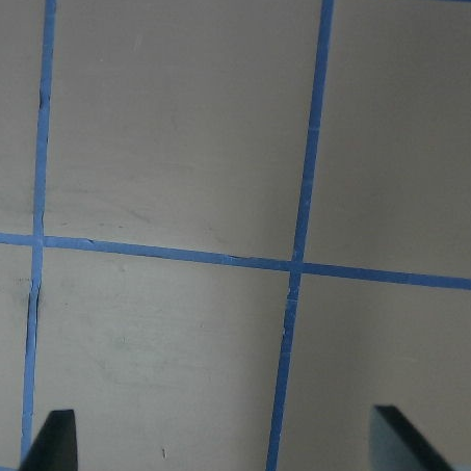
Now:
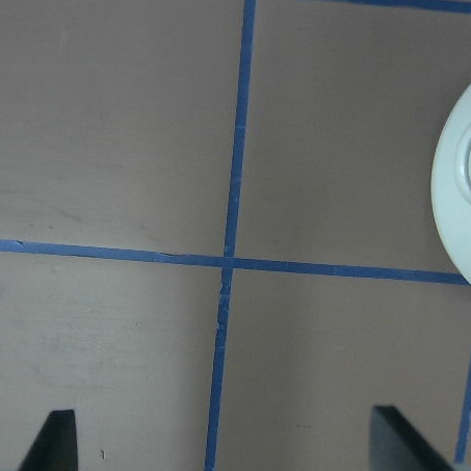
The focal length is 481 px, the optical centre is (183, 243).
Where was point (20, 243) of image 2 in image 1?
[90, 242]
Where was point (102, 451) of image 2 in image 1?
[163, 450]
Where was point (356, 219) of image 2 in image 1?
[434, 226]
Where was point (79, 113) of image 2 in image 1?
[151, 115]
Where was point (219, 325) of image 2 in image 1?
[286, 331]
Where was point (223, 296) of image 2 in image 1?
[290, 301]
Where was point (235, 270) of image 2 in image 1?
[303, 276]
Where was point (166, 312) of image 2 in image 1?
[232, 315]
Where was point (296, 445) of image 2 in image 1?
[362, 458]
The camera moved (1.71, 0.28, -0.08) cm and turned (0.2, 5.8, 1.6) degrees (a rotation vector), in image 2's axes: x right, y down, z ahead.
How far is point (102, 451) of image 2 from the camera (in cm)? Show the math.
Match in image 1: (163, 450)
Lens distortion: small
Corrected for the turn = (163, 450) rotated by (-0.2, -5.8, -1.6) degrees = (120, 455)
Parallax in x = 120 - 102 = 18 px
Pixels from centre = 120 - 183 = -63 px
Depth = (focal length * move right - pixels from centre * move ahead) / parallax = (481 * 1.71 - (-63) * (-0.08)) / 18 = (822.51 - 5.04) / 18 = 817.47 / 18 = 45.4 cm
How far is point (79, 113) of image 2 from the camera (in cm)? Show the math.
Match in image 1: (151, 115)
Lens distortion: small
Corrected for the turn = (151, 115) rotated by (-0.2, -5.8, -1.6) degrees = (98, 117)
Parallax in x = 98 - 79 = 19 px
Pixels from centre = 98 - 183 = -85 px
Depth = (focal length * move right - pixels from centre * move ahead) / parallax = (481 * 1.71 - (-85) * (-0.08)) / 19 = (822.51 - 6.8) / 19 = 815.71 / 19 = 42.9 cm
